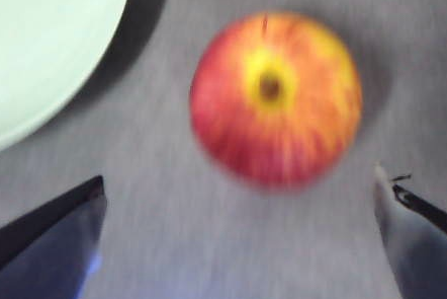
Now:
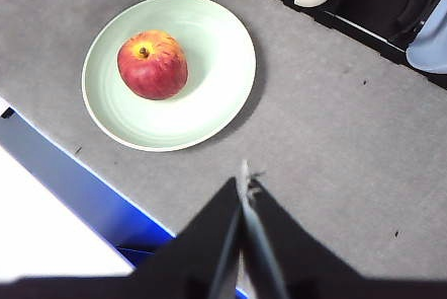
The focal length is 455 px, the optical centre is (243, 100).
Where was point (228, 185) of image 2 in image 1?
on the gripper
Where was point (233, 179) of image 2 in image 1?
on the gripper
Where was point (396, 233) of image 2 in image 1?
out of view
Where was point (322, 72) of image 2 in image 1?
out of view
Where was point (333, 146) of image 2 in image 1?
hidden
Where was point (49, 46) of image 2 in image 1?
out of view
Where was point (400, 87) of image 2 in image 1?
out of view
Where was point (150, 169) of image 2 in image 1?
out of view
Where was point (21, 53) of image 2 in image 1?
out of view
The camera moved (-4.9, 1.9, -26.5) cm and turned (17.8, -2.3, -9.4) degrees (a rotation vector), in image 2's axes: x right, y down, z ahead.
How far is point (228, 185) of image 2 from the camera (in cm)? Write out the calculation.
In image 1: it moves with the camera, so can't triangulate
Depth by eye ≈ 12.2 cm
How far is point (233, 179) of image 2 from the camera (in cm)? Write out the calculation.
In image 1: it moves with the camera, so can't triangulate
Depth by eye ≈ 12.8 cm
